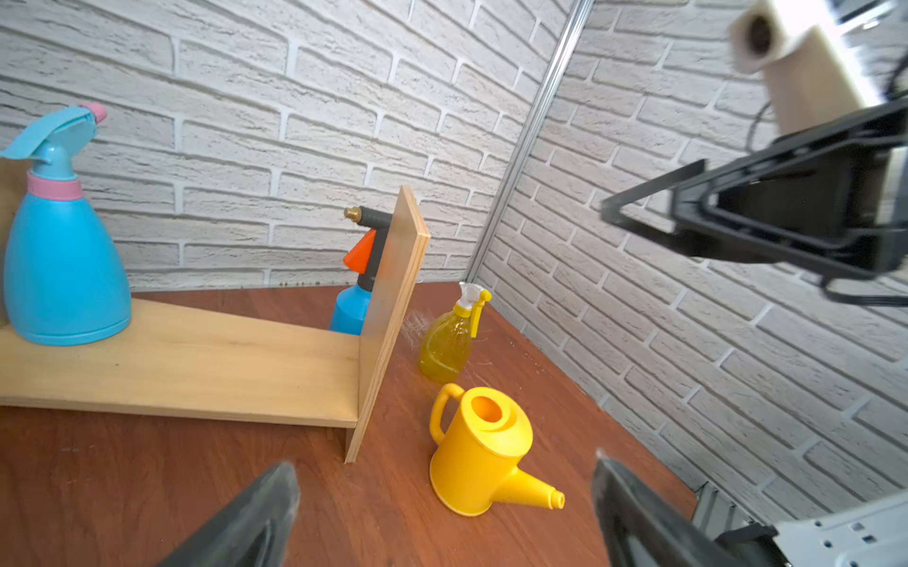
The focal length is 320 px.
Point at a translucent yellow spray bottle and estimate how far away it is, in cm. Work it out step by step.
Pixel: (446, 345)
Opposite edges: (434, 380), (471, 283)
Span in the image = √((471 − 434)² + (380 − 283)²) = 104 px
Actual span ≈ 17.9 cm
Depth = focal length × actual span / span in the image = 320 × 17.9 / 104 = 55.1 cm
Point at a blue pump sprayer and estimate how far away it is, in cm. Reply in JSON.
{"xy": [71, 304], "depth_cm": 29.7}
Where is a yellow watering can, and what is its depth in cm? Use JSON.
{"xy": [477, 477], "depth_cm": 37.1}
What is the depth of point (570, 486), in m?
0.492
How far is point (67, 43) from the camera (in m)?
0.363
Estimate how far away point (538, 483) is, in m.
0.363
